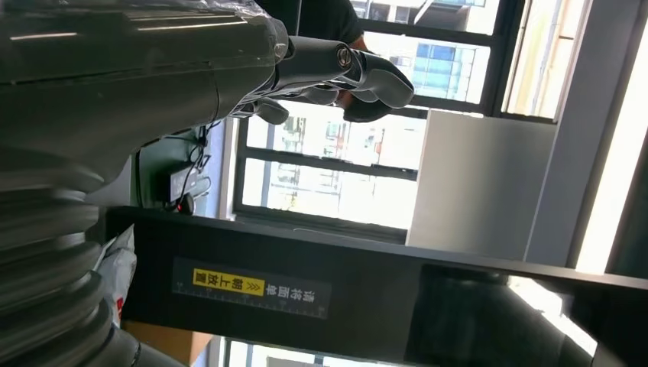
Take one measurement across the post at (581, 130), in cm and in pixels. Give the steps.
Actual span ≈ 22.8 cm
Edges: (559, 124), (604, 136)
Span in the image = √((604 − 559)² + (136 − 124)²) = 47 px
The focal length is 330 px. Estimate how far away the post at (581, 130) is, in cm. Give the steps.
Depth = focal length × actual span ÷ span in the image = 330 × 22.8 ÷ 47 = 160.1 cm
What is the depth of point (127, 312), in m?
0.43
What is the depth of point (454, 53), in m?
2.07
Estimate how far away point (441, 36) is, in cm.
207.1
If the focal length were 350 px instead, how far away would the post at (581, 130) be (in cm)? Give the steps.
Depth = focal length × actual span ÷ span in the image = 350 × 22.8 ÷ 47 = 169.8 cm
